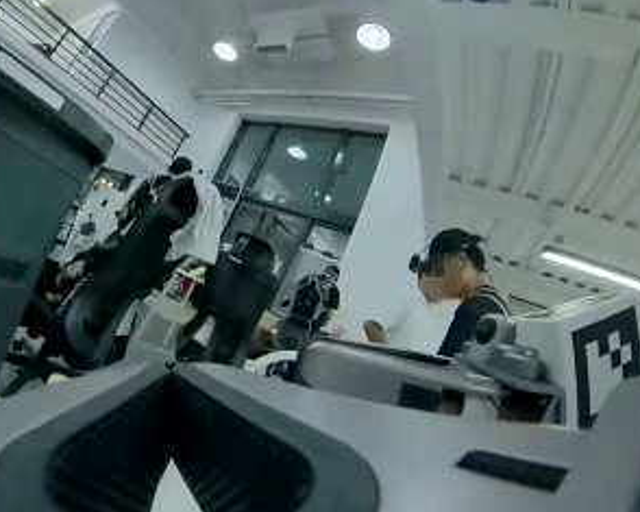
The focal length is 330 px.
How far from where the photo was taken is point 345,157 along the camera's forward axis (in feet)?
19.775

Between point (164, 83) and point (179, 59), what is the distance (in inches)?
25.18

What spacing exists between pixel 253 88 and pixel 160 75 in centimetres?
200.8

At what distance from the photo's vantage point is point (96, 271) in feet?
3.081

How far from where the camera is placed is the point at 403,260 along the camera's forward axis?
5018 millimetres

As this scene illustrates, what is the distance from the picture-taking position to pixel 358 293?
198.22 inches

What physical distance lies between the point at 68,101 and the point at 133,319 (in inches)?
39.58

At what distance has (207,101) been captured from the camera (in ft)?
21.490

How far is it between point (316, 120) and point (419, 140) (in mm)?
3979

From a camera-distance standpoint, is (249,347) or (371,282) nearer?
(249,347)

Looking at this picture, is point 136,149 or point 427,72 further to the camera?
point 136,149

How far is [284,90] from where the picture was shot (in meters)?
5.910

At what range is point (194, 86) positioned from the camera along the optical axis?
640.9 centimetres

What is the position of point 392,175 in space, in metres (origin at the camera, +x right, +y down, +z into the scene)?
(1.170, -1.215, 5.329)

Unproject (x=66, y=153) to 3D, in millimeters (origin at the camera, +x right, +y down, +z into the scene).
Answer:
(-440, -179, 443)

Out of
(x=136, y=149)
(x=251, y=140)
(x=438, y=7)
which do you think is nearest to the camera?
(x=438, y=7)

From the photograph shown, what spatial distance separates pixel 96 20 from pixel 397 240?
21.022 feet

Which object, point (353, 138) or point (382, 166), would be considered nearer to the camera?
point (382, 166)

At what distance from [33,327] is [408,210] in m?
4.958

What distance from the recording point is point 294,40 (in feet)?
16.003

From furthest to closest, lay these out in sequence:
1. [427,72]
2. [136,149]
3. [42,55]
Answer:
[136,149], [42,55], [427,72]

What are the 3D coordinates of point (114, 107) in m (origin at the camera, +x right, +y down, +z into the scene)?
(-3.698, -2.810, 4.892)

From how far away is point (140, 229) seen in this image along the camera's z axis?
0.954 metres
